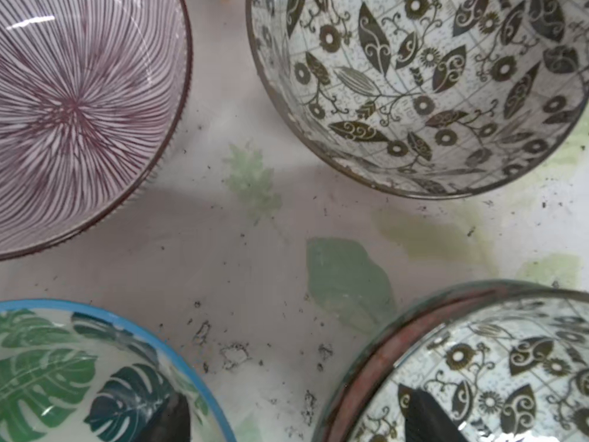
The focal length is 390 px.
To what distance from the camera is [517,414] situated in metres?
0.146

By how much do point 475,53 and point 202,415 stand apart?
0.539 ft

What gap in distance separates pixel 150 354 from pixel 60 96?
0.349 feet

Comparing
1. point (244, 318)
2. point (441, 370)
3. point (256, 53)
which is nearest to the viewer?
point (256, 53)

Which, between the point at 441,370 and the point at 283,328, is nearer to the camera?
the point at 441,370

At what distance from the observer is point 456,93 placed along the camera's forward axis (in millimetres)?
166

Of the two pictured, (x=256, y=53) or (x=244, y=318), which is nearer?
(x=256, y=53)

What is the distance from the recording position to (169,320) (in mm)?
167

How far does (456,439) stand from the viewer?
80 mm

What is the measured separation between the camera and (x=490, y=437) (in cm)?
14.8

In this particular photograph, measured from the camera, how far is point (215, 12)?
178 mm

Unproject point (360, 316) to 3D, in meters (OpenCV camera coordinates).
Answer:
(0.028, 0.038, 0.171)

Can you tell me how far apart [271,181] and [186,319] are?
0.065m

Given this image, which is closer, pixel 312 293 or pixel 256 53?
pixel 256 53

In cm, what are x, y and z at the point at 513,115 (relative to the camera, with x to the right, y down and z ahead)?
(8.2, -3.8, 14.5)

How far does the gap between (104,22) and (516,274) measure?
0.649 ft

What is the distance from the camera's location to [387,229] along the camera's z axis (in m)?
0.175

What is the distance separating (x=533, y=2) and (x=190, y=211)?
0.156m

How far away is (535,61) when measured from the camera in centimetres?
14.3

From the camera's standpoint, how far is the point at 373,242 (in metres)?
0.174

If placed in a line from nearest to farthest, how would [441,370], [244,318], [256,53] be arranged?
[256,53] → [441,370] → [244,318]

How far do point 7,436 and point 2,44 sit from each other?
137mm

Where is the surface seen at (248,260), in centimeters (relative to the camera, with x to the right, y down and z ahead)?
(-2.0, 1.5, 17.1)
